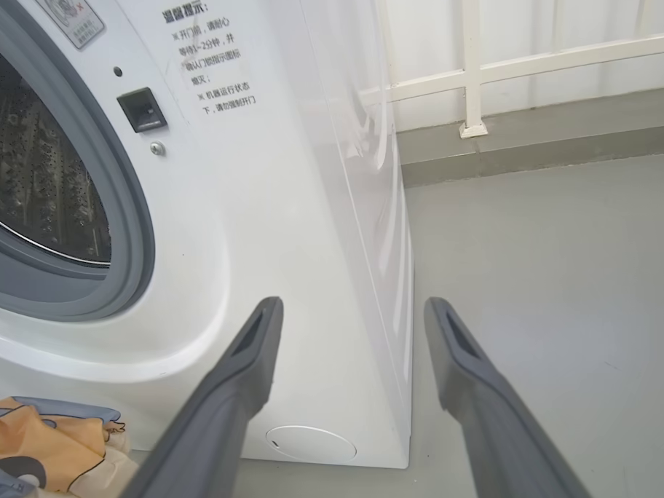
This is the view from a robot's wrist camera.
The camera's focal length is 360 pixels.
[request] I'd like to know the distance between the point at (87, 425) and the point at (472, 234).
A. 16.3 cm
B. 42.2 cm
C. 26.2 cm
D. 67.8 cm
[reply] D. 67.8 cm
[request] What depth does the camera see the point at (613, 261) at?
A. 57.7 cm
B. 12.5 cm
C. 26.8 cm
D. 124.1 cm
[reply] A. 57.7 cm
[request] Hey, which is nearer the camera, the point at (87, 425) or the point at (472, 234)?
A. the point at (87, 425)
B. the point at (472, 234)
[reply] A. the point at (87, 425)
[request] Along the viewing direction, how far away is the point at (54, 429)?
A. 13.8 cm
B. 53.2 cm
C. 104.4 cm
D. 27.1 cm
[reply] D. 27.1 cm
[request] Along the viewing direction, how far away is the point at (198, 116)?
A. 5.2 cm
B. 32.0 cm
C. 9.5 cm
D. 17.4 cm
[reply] D. 17.4 cm
